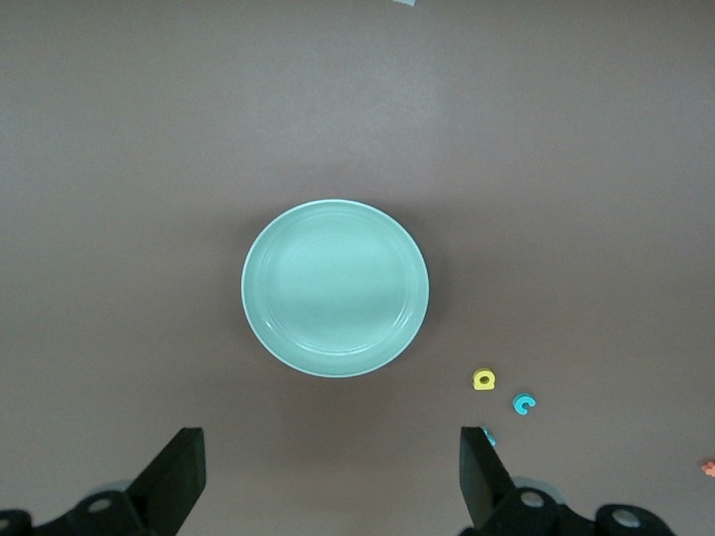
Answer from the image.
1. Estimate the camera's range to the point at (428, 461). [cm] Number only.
54.8
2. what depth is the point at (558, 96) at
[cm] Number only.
43.5
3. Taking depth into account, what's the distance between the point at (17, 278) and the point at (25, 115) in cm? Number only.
17.7
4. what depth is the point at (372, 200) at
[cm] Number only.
46.1
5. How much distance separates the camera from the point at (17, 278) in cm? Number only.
47.9
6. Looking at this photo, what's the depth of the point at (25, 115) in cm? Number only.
43.4
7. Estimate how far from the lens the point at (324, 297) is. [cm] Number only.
48.4
